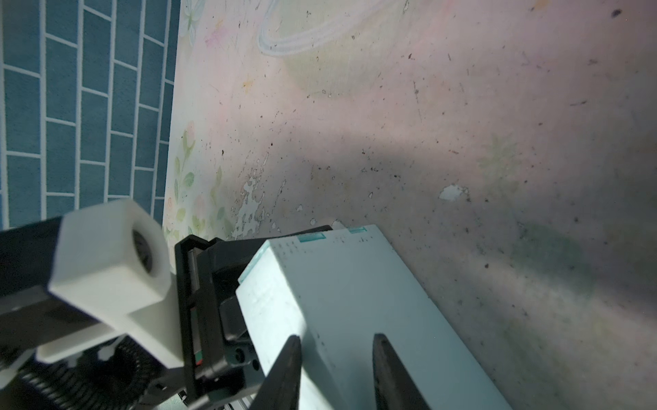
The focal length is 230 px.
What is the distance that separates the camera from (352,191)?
206 millimetres

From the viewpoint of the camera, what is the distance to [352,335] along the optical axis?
0.103 metres

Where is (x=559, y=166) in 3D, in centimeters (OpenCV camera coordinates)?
(12.1, -2.4, 12.4)

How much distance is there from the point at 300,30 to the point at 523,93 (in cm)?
21.8

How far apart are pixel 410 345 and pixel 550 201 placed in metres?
0.106

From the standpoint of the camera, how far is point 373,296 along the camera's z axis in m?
0.129

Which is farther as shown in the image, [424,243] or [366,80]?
[366,80]

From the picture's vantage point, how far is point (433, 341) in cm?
13.4

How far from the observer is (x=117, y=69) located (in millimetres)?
454

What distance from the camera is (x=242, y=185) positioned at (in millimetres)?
318

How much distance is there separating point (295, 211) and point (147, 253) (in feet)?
0.537

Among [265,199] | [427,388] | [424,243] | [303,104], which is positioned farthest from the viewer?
[265,199]

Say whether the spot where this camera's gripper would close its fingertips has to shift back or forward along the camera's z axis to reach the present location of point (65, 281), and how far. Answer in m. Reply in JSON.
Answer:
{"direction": "back", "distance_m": 0.026}

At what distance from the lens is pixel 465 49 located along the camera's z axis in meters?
0.152

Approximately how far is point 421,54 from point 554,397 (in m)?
0.215

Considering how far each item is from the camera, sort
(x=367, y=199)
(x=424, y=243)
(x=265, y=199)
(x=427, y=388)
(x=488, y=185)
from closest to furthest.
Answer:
(x=427, y=388)
(x=488, y=185)
(x=424, y=243)
(x=367, y=199)
(x=265, y=199)

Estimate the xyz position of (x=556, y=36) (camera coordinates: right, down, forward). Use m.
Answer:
(0.120, -0.090, 0.125)

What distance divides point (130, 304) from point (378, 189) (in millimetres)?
162

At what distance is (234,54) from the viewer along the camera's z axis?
33.0cm

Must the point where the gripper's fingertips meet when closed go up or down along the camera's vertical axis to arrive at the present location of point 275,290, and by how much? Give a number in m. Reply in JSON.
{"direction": "up", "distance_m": 0.018}

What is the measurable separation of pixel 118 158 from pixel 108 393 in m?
0.527

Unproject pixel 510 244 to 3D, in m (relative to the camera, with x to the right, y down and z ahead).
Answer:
(0.105, 0.016, 0.137)

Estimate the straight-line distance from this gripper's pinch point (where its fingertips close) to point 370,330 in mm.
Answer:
25

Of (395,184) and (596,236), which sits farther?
(395,184)

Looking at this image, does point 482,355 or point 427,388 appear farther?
point 482,355

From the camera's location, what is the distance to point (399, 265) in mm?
168

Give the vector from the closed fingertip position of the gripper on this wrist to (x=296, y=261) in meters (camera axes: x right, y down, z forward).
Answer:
(-0.017, -0.029, 0.019)
